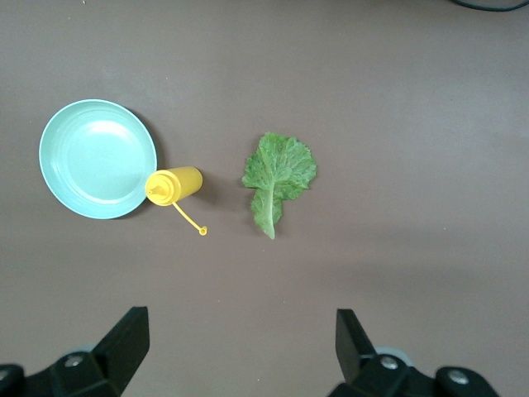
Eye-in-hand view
Ignoring left-right and up-down, how far ahead of the fingers along the tool axis is the leaf?
=> 37.7 centimeters from the fingertips.
Sideways, where's the yellow squeeze bottle compared to the fingertips?
=> 11.2 centimeters left, more or less.
you need to point at the yellow squeeze bottle - up or down in your camera picture?
=> It's up.
Say whether the arm needs to shift left or right to align with the leaf.
=> Right for the leaf.
Still short of the yellow squeeze bottle after the jaws advance 13 centimeters straight ahead?
=> Yes.
Give the up/down error between the gripper's forward axis and the leaf, measured in the wrist camera view.
=> The leaf is 7.0 centimeters up.
